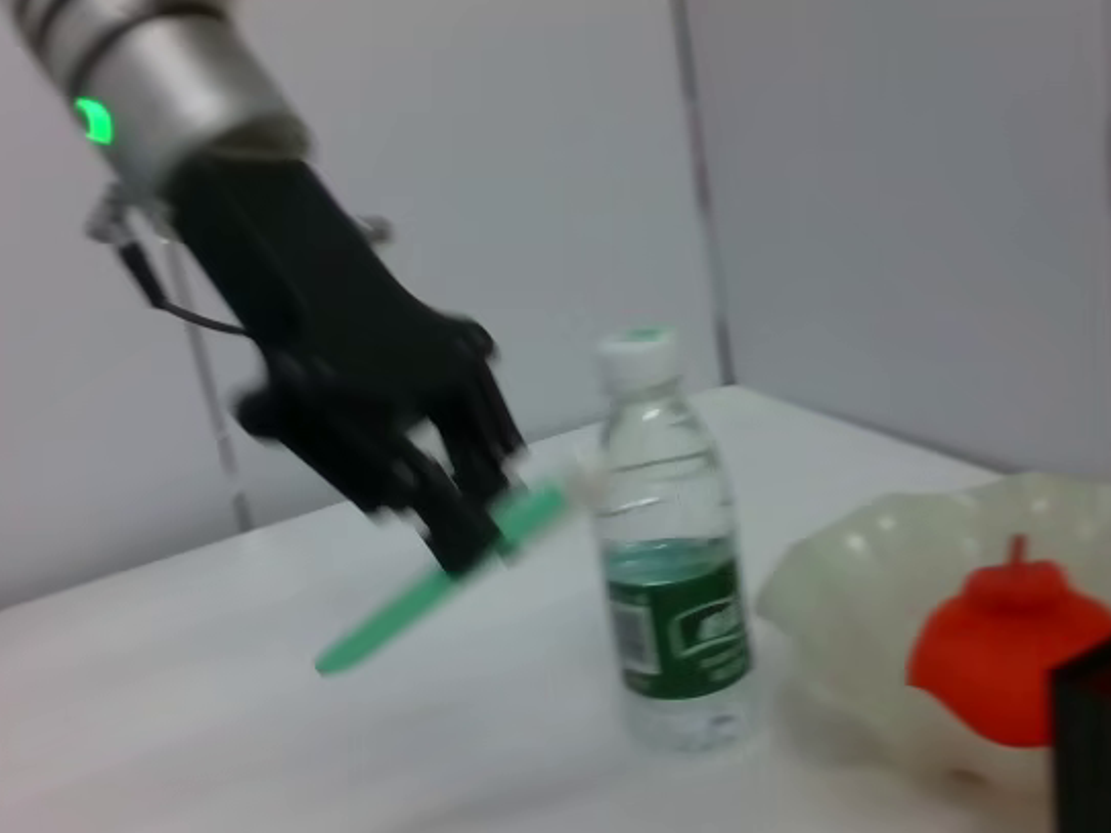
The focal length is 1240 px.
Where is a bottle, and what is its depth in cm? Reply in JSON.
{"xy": [663, 514], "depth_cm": 50.2}
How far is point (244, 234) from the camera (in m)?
0.38
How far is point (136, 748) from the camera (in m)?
0.63
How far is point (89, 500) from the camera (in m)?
0.88
